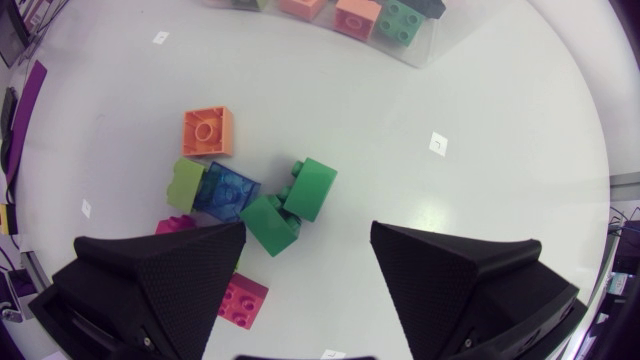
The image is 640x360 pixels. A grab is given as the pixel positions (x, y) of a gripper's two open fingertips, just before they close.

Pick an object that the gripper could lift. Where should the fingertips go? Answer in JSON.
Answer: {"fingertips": [[268, 172], [322, 231]]}

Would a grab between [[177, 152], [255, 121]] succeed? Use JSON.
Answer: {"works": true}

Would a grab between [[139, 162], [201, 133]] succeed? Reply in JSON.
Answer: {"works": false, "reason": "finger_hits_object"}

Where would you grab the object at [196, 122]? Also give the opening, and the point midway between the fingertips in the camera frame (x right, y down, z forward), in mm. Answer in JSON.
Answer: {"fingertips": [[181, 140], [247, 133]], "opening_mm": 54, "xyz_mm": [-71, -23, 152]}

